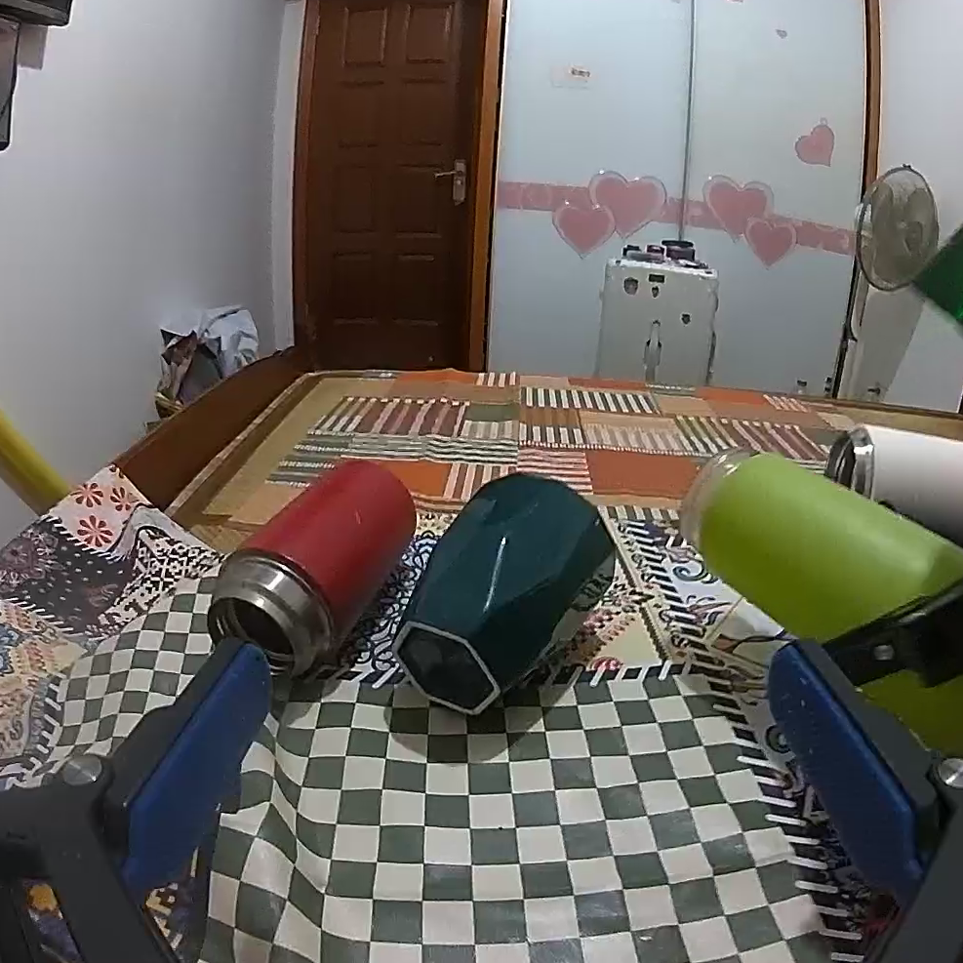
For moving the checkered cloth at <500, 827> to the green cup at <841, 566>, state the direction in the image: up or down. -> up
The dark teal faceted cup at <508, 593>: which way does the red cup at <325, 575> have to move to get there, right or left? -> right
Measured from the camera's view, what's the offset of the dark teal faceted cup at <508, 593> from the checkered cloth at <500, 827> in left/right, up/down and forward/back? Answer in centimetres. -> right: 0.3cm, up: 7.3cm, forward: 3.7cm
Seen from the wrist camera, is moving the checkered cloth at <500, 827> toward the green cup at <841, 566> a move to the right or to the left? -> right
Would the dark teal faceted cup at <508, 593> be narrow enough for fingers opened to 14cm? Reply YES or NO. -> YES
To get the checkered cloth at <500, 827> onto the red cup at <325, 575>, is the required image direction down or up? -> up
